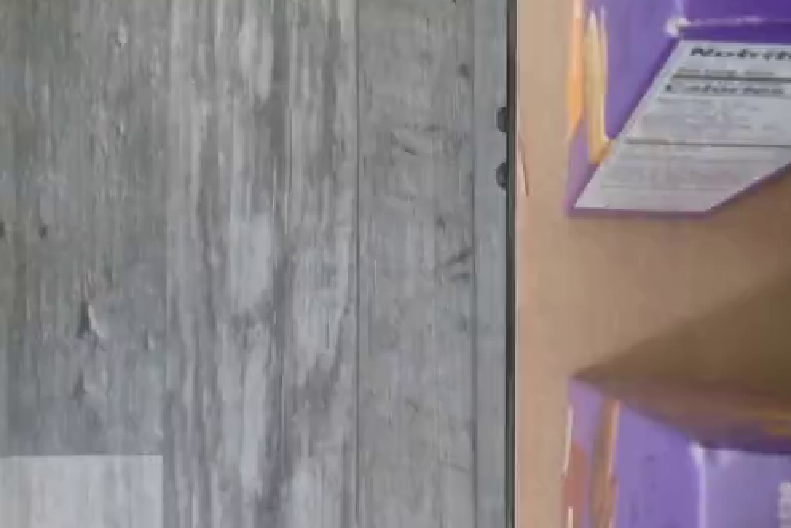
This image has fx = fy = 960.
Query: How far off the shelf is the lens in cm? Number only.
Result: 32.1
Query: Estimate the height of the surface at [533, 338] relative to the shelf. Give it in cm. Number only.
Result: 0.0
